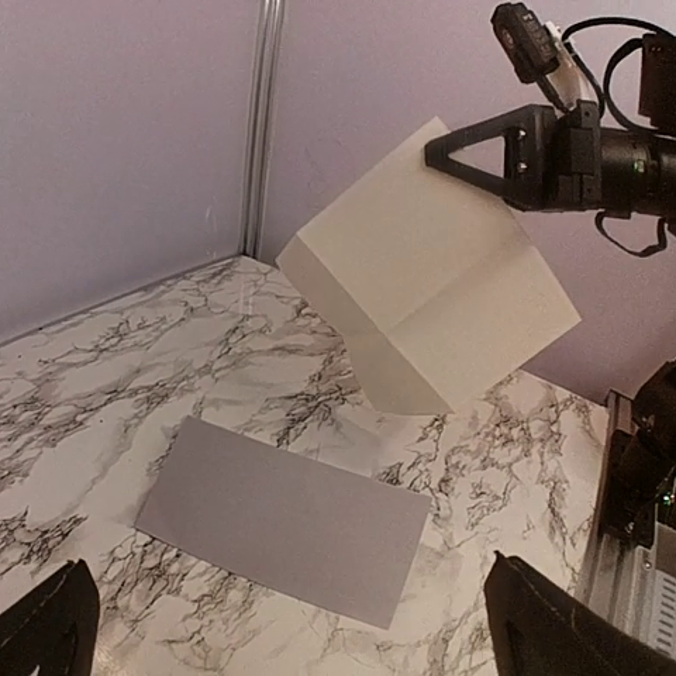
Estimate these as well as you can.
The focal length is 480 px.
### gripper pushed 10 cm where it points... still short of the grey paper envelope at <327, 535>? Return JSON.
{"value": true}

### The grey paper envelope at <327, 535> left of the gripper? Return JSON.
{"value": false}

